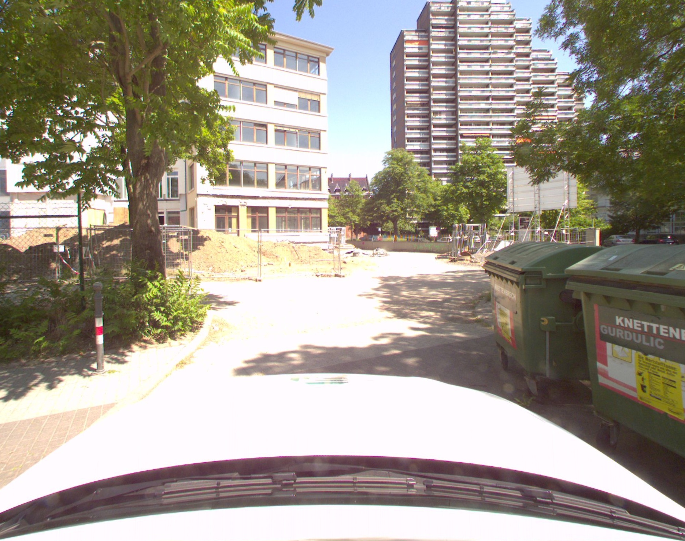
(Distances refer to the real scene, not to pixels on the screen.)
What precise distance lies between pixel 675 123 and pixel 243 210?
1144 inches

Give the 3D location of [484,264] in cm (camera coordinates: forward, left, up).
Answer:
(437, -165, 8)

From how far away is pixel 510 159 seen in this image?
11110 millimetres

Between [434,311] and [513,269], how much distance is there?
442 cm

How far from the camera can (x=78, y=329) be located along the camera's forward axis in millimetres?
4936

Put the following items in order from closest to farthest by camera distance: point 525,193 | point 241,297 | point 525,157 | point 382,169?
point 241,297 < point 525,157 < point 525,193 < point 382,169

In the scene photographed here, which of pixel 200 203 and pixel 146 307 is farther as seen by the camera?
pixel 200 203

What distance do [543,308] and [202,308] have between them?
487 centimetres

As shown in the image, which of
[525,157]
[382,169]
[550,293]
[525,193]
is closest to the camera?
[550,293]

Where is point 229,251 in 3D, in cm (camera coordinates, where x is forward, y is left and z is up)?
(1891, 623, 107)

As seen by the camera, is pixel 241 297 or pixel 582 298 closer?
pixel 582 298

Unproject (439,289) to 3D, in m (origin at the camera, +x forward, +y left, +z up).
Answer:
(11.34, -2.94, -0.53)

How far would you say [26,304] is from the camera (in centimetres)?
481

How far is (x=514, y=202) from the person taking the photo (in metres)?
29.0

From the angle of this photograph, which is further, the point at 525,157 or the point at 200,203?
the point at 200,203

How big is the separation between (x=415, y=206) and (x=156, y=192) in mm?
39461

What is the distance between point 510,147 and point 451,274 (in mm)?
6642

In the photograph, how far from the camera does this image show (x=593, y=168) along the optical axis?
1063cm

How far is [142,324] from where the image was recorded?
530 centimetres

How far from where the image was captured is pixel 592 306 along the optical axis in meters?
2.77

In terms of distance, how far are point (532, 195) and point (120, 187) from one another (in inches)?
1154

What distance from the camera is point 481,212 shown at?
3632 centimetres

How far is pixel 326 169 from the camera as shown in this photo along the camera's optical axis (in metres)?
36.5
